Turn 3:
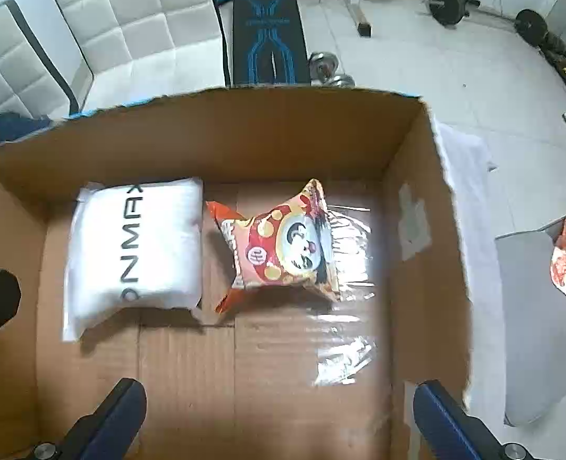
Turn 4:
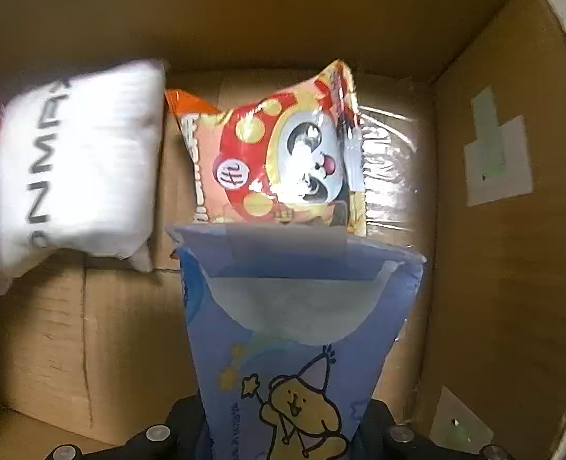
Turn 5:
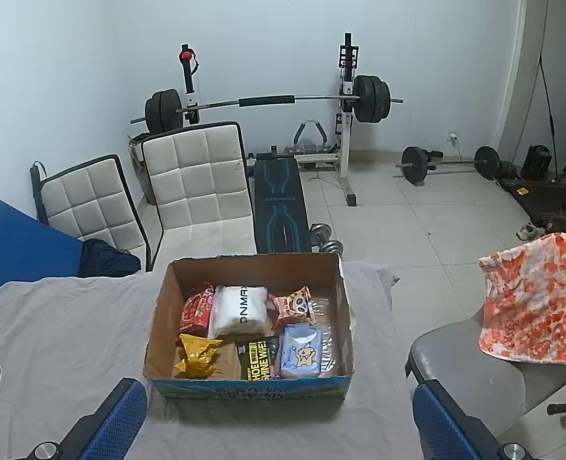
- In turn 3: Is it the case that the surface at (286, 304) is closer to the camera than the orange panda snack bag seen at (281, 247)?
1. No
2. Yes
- 1.
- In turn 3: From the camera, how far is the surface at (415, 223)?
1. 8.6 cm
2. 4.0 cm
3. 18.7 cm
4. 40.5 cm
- 3.
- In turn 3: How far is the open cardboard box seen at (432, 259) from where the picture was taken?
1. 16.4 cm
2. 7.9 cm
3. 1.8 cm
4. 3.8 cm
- 1.
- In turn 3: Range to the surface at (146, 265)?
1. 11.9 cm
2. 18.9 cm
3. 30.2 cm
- 2.
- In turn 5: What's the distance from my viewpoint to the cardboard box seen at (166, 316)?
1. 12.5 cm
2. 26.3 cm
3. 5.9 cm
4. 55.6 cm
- 4.
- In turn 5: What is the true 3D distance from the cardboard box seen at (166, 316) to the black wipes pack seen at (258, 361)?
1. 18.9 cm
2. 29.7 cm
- 1.
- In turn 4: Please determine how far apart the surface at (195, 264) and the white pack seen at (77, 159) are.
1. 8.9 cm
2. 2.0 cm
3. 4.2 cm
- 1.
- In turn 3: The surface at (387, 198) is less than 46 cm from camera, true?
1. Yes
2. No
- 1.
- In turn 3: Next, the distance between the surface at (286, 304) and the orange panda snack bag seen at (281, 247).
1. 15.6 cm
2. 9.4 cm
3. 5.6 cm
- 3.
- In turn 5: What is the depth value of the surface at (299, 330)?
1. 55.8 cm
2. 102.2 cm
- 1.
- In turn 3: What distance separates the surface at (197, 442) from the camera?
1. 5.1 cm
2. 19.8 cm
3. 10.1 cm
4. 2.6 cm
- 2.
